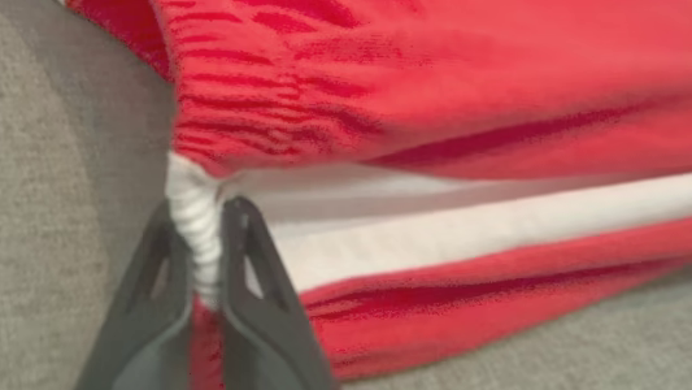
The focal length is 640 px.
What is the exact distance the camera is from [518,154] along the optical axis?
0.151 m

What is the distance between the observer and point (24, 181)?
0.364 feet

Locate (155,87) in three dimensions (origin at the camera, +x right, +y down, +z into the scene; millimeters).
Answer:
(-45, -26, 146)

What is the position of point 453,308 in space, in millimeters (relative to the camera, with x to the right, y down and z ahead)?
(21, 23, 135)

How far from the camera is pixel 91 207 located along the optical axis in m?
0.114

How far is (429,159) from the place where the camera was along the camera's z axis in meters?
0.138

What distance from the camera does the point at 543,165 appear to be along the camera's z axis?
154 millimetres

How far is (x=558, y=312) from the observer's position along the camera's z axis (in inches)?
6.03

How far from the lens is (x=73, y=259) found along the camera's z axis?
4.14 inches

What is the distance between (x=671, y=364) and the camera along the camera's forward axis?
0.522ft

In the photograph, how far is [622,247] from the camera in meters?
0.160

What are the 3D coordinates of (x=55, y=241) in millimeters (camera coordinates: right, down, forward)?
(-51, 8, 106)
